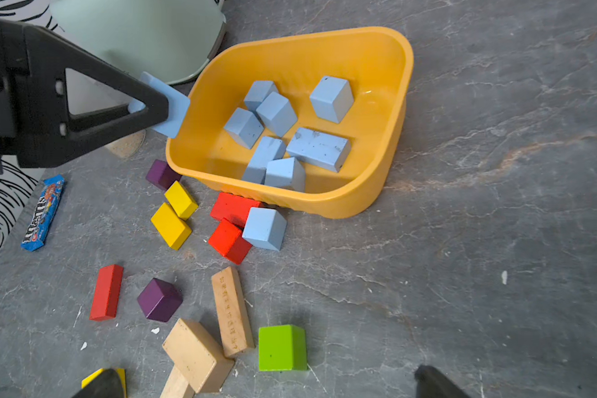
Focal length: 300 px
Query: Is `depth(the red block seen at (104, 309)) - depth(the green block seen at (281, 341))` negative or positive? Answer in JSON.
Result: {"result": "positive"}
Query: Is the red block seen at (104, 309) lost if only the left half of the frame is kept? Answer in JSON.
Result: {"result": "no"}
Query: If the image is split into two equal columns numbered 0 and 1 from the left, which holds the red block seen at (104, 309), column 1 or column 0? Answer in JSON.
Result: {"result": "column 0"}
